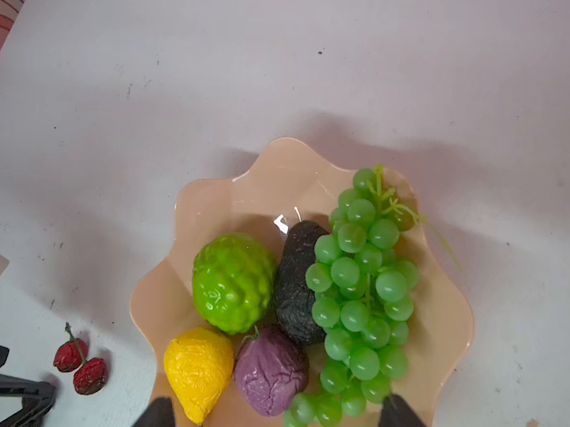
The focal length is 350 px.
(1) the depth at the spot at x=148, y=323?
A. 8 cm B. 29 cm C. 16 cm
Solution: B
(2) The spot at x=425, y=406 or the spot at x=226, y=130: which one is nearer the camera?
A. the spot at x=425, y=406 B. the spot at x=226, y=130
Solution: A
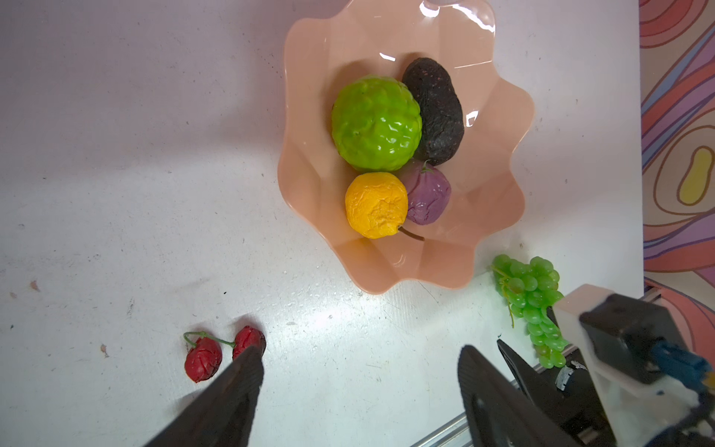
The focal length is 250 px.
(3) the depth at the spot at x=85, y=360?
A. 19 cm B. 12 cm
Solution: A
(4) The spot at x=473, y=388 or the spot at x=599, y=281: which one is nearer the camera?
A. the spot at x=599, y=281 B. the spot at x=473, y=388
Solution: B
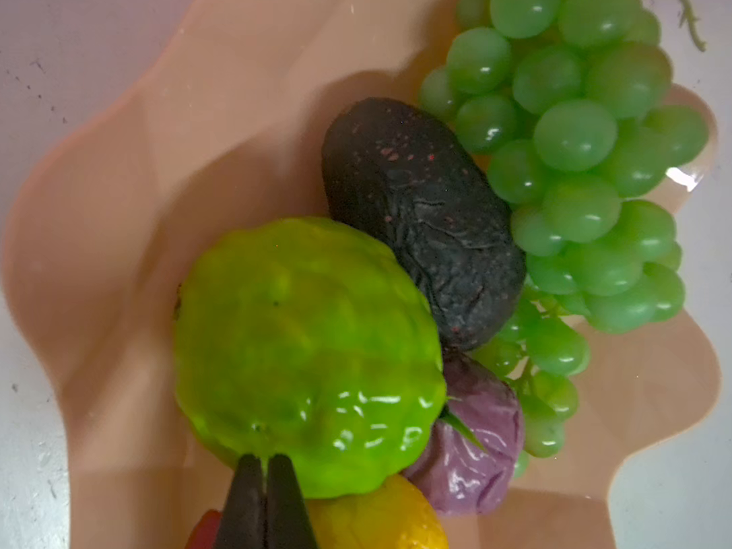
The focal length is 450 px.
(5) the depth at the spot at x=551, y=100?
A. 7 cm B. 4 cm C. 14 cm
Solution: C
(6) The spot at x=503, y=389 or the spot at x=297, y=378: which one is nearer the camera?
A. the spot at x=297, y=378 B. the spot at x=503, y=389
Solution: A
